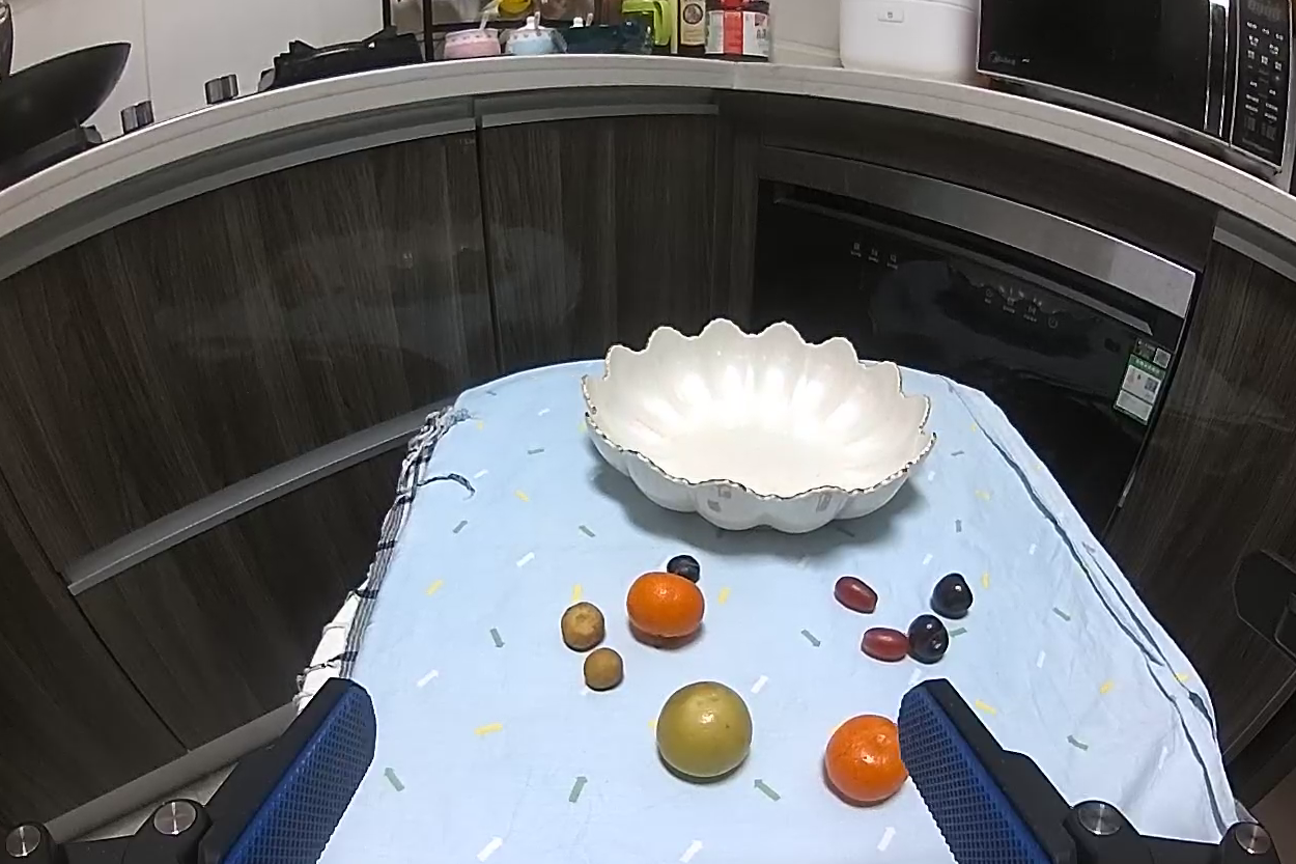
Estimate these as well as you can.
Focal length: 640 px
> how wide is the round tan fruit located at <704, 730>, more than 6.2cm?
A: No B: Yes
A
